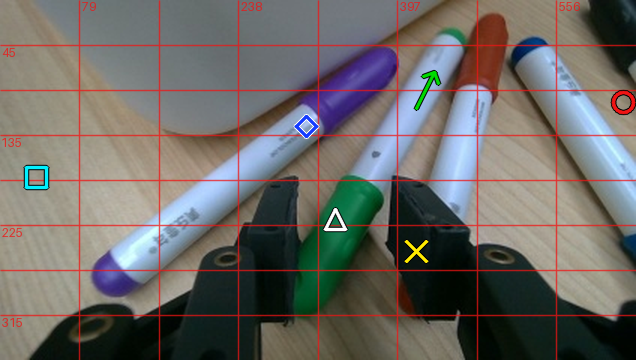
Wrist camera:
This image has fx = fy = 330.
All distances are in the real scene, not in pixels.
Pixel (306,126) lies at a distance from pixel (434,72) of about 2 in.
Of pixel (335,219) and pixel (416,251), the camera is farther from pixel (335,219).
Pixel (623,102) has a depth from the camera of 6 in.
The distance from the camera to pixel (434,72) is 5 in.
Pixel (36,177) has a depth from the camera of 5 in.
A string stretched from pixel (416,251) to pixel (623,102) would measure 6 in.
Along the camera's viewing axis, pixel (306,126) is 5 in out.
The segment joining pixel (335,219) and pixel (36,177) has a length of 4 in.
